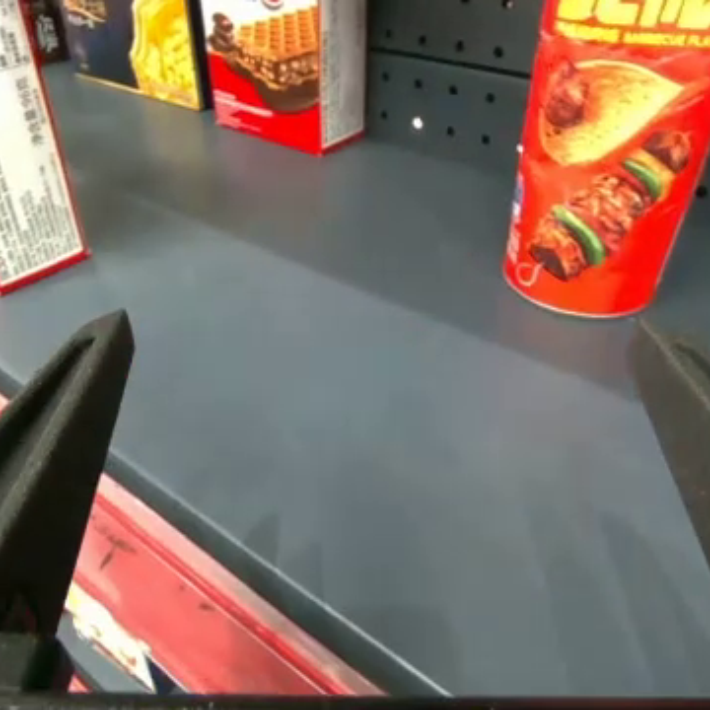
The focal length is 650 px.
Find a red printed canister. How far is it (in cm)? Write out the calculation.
Position in the image: (618, 158)
Edges: (523, 133), (704, 163)
Size in pixels = sqrt((704 - 523)^2 + (163 - 133)^2) = 183 px
Physical size ≈ 7.4 cm
Distance from the camera = focal length * physical size / size in pixels = 650 * 7.4 / 183 = 26.3 cm
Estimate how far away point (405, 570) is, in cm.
20.7
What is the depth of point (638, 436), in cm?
25.1
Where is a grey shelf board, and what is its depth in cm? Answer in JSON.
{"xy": [361, 474], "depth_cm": 23.7}
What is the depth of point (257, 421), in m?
0.257
